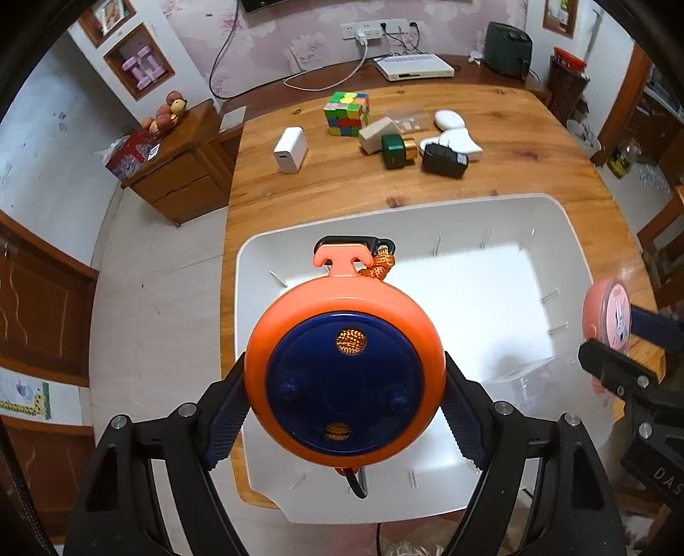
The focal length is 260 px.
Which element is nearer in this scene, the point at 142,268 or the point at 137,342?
the point at 137,342

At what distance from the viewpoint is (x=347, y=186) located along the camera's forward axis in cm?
32.7

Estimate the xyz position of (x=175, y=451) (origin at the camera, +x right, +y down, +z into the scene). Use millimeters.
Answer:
(-46, 45, 51)

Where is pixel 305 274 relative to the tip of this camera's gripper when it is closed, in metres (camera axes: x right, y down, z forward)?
(-0.041, -0.047, 0.155)

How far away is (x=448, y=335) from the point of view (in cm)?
24.3

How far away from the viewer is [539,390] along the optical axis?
0.140m

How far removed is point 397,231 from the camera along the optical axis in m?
0.230

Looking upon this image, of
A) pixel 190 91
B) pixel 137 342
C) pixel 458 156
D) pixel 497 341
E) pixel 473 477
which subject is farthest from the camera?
pixel 137 342

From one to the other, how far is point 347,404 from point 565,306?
248 millimetres

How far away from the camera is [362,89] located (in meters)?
0.866

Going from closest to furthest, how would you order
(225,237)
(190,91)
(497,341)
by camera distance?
(497,341) → (225,237) → (190,91)

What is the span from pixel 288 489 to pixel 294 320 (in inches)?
8.04

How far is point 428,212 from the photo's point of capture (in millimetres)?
207

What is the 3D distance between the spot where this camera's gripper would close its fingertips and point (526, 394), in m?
0.140

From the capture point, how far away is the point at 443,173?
1.000 feet

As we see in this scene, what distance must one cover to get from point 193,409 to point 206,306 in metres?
1.155

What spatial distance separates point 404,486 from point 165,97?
1613 mm

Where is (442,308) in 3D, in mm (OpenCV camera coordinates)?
(101, 23, 254)

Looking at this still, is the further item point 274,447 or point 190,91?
point 190,91

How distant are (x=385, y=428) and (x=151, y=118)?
1490mm

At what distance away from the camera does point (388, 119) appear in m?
0.303

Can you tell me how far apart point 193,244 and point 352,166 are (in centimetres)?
118.3

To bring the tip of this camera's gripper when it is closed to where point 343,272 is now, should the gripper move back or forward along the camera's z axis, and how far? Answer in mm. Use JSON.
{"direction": "back", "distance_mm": 38}

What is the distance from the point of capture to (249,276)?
225 mm

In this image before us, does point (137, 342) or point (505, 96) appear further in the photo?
point (137, 342)

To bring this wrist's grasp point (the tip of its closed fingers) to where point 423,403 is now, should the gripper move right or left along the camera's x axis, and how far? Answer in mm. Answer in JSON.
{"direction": "right", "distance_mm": 28}

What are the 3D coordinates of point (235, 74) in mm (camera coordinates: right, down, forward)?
(-556, -1095, 941)
